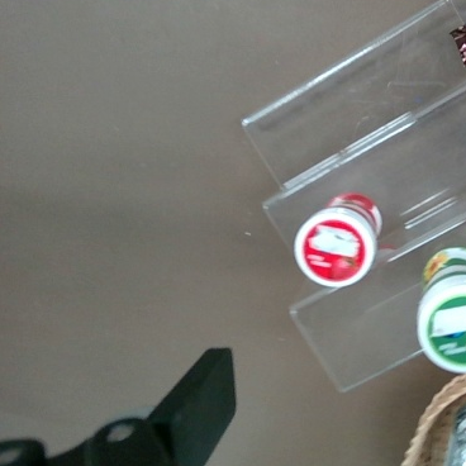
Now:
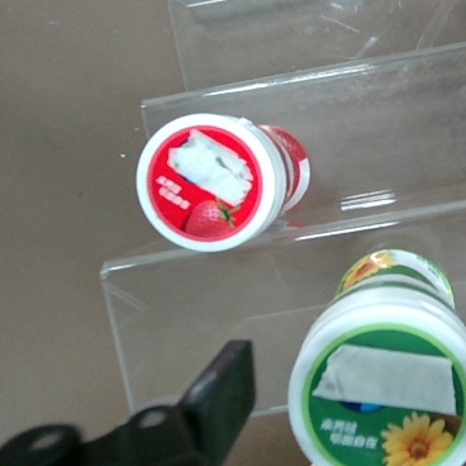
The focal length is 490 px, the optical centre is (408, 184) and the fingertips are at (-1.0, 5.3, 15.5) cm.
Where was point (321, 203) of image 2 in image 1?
[392, 228]
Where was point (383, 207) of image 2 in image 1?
[431, 219]
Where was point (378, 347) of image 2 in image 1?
[453, 307]
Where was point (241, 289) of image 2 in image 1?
[369, 297]
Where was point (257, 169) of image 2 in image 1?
[358, 234]
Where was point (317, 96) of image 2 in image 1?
[366, 165]
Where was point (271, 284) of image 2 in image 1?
[385, 289]
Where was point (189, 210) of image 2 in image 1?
[331, 267]
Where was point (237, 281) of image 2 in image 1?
[366, 294]
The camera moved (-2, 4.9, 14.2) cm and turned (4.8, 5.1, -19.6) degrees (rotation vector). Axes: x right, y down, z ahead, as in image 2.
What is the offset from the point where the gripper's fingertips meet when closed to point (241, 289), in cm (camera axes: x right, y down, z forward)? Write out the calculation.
In image 1: (369, 297)
Lens distortion: small
Corrected for the turn = (369, 297) rotated by (-4.8, -5.1, 19.6) degrees = (280, 314)
Shift in x = 280 − 241 = 39 px
Pixels from centre = 280 − 408 = -128 px
Depth = (focal length × move right − pixels from centre × move ahead) / shift = (490 × (-2) − (-128) × 14.2) / 39 = (-980 − (-1817.6)) / 39 = 837.6 / 39 = 21.5 cm
Right of the camera = (x − centre x) × depth / focal length = (241 − 408) × 21.5 / 490 = -7.3 cm
Down from the camera = (y − centre y) × depth / focal length = (289 − 184) × 21.5 / 490 = 4.6 cm
From the fingertips = (right, down, depth) − fingertips = (-7.3, 4.6, 21.5) − (-1.0, 5.3, 15.5) = (-6.3, -0.7, 6.0) cm
Between the fingers? no
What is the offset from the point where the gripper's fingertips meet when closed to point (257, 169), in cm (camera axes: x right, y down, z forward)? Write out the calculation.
In image 1: (358, 234)
Lens distortion: small
Corrected for the turn = (358, 234) rotated by (-4.8, -5.1, 19.6) degrees = (292, 248)
Shift in y = 248 − 169 = 79 px
Pixels from centre = 248 − 184 = 64 px
Depth = (focal length × move down − pixels from centre × move ahead) / shift = (490 × 4.9 − 64 × 14.2) / 79 = (2401 − 908.8) / 79 = 1492.2 / 79 = 18.9 cm
Right of the camera = (x − centre x) × depth / focal length = (257 − 408) × 18.9 / 490 = -5.8 cm
Down from the camera = (y − centre y) × depth / focal length = (169 − 184) × 18.9 / 490 = -0.6 cm
From the fingertips = (right, down, depth) − fingertips = (-5.8, -0.6, 18.9) − (-1.0, 5.3, 15.5) = (-4.8, -5.9, 3.4) cm
Between the fingers? no
